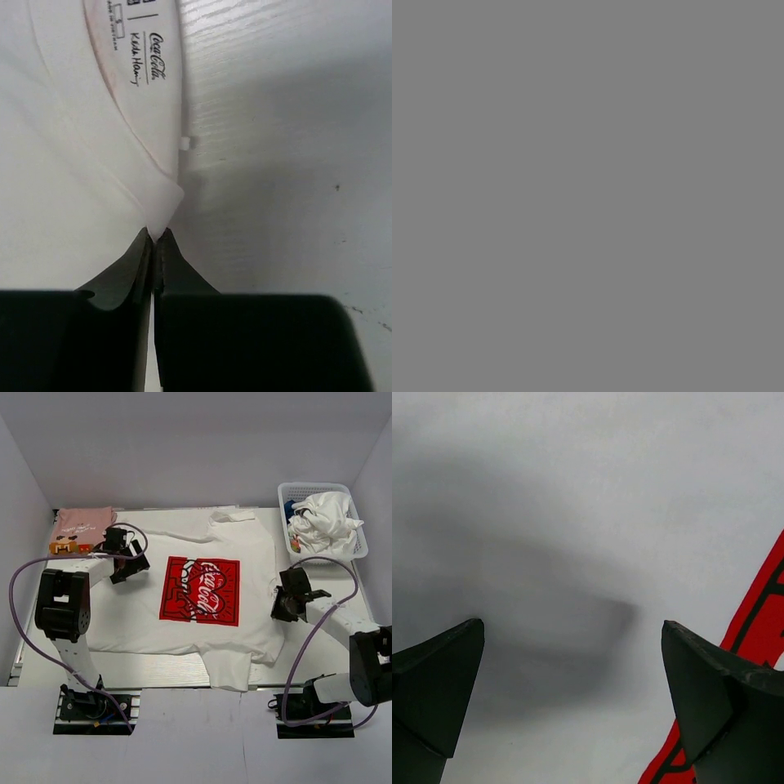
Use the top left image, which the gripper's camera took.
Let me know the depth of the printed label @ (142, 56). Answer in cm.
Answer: 12.4 centimetres
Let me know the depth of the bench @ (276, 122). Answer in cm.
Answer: 13.5 centimetres
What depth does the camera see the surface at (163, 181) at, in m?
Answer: 0.142 metres
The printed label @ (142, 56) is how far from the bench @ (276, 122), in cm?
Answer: 6.0 centimetres
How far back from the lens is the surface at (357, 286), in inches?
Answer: 6.4 inches
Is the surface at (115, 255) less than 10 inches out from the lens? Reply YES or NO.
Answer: YES
